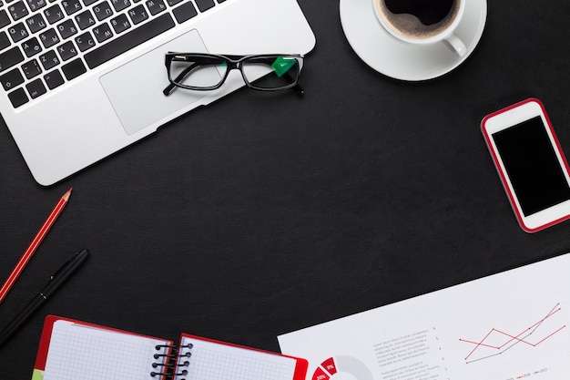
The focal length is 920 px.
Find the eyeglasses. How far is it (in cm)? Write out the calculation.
Position in the image: (221, 67)
Endpoints: (167, 71), (300, 71)
Apparent size = 300 - 167 = 133 px
Physical size: about 13.0 cm
Distance from the camera = focal length * physical size / apparent size = 920 * 13.0 / 133 = 89.9 cm
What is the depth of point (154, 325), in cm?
92.4
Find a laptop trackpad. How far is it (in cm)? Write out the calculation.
Position in the image: (150, 85)
Endpoints: (117, 114), (203, 42)
Apparent size = sqrt((203 - 117)^2 + (114 - 42)^2) = 112 px
Physical size: about 11.0 cm
Distance from the camera = focal length * physical size / apparent size = 920 * 11.0 / 112 = 90.4 cm
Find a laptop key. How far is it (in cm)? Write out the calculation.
Position in the image: (128, 40)
Endpoints: (86, 62), (171, 18)
Apparent size = sqrt((171 - 86)^2 + (62 - 18)^2) = 96 px
Physical size: about 9.3 cm
Distance from the camera = focal length * physical size / apparent size = 920 * 9.3 / 96 = 89.1 cm
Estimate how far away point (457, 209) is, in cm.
92.1
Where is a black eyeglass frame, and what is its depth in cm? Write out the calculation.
Position in the image: (230, 66)
Endpoints: (167, 70), (300, 70)
Apparent size = 300 - 167 = 133 px
Physical size: about 12.8 cm
Distance from the camera = focal length * physical size / apparent size = 920 * 12.8 / 133 = 88.5 cm
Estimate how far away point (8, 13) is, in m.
0.889
